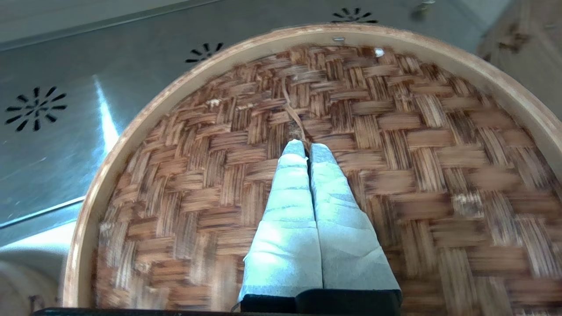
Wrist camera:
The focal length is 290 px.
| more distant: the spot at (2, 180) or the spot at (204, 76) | the spot at (2, 180) |
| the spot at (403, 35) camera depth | 19.8 centimetres |
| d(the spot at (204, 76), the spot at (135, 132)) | 6.5 centimetres |
